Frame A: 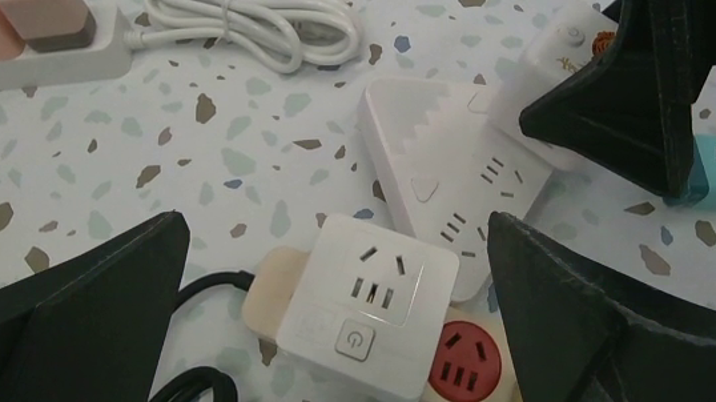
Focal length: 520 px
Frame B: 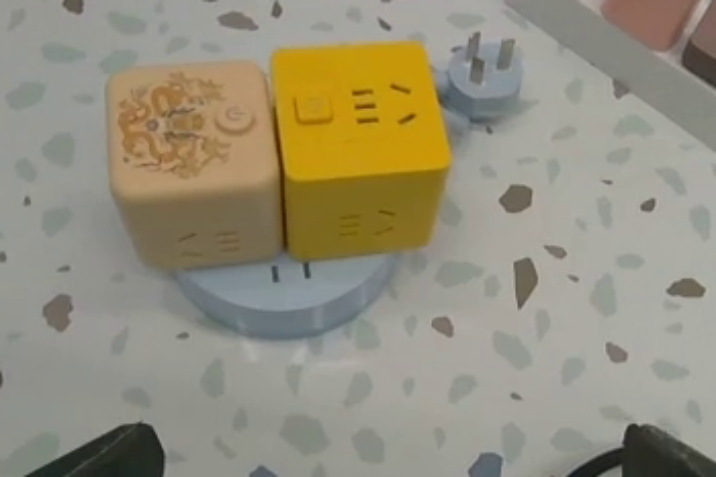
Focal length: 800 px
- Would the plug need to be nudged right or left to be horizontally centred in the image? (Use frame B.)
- Left
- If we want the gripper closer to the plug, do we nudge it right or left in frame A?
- Left
